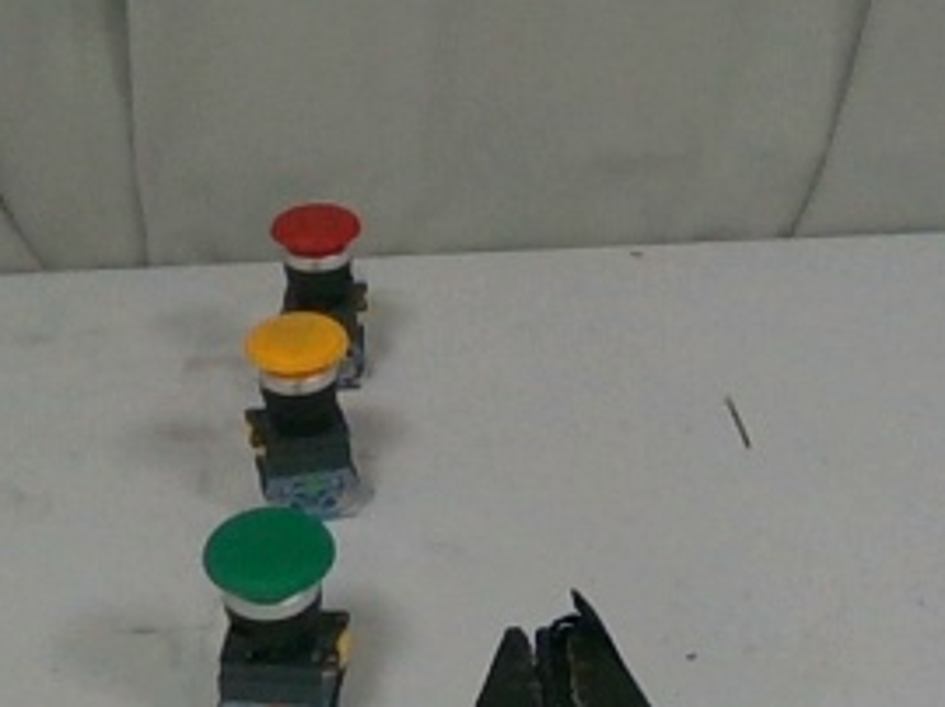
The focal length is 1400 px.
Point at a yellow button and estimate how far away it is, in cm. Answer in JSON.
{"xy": [295, 344], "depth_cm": 50.5}
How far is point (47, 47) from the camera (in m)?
0.63
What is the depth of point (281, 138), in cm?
66.5
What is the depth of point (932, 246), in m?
0.71
